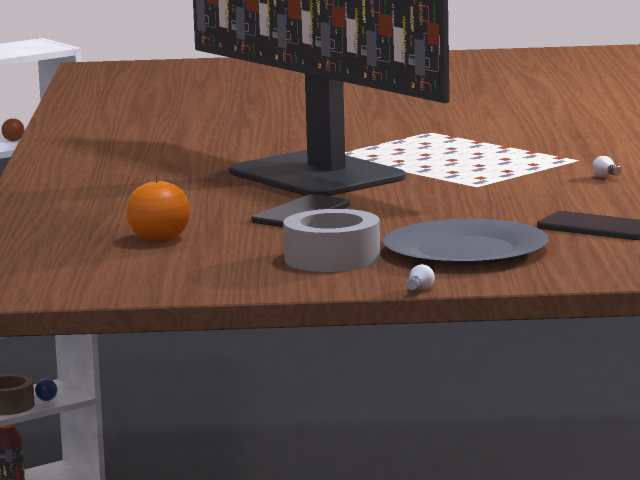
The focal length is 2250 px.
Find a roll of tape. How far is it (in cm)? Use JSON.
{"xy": [332, 240], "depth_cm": 264.8}
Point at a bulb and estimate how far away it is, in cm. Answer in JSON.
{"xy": [420, 278], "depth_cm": 255.2}
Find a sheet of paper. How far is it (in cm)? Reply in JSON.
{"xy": [457, 159], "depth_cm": 321.3}
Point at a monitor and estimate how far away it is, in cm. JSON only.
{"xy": [330, 58], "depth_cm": 306.0}
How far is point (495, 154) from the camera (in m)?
3.237
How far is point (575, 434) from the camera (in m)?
4.571
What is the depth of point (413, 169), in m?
3.160
